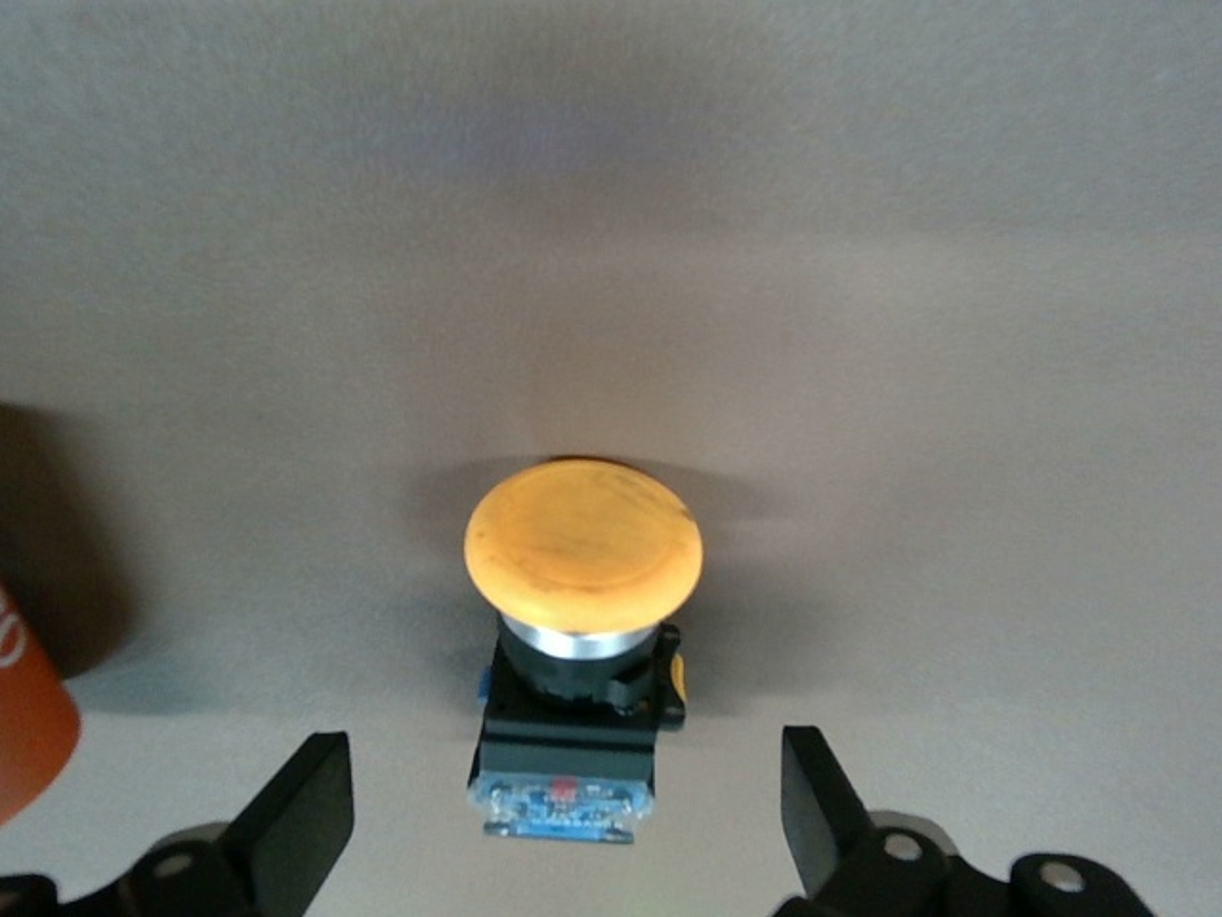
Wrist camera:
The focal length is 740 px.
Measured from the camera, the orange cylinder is 14.9 cm away.
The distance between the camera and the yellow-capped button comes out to 11.7 cm.
